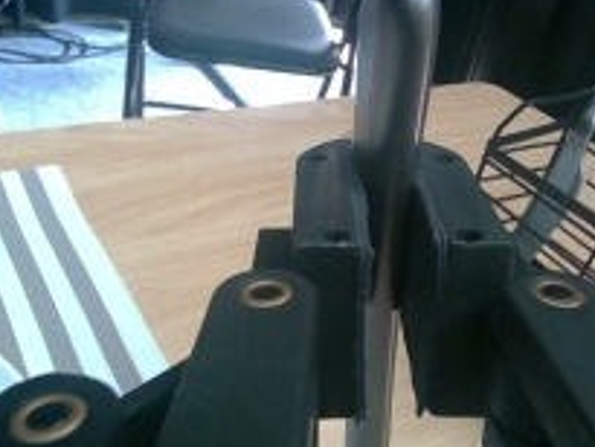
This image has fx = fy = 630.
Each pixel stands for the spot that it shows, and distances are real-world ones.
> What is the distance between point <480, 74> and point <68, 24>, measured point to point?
135 cm
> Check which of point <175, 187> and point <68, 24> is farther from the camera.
point <68, 24>
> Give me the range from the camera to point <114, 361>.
31 cm
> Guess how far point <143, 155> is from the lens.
46 cm
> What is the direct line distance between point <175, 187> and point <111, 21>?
188 cm
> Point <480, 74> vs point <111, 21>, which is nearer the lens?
point <480, 74>
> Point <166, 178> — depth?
45 cm
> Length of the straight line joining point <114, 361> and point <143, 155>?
19 cm
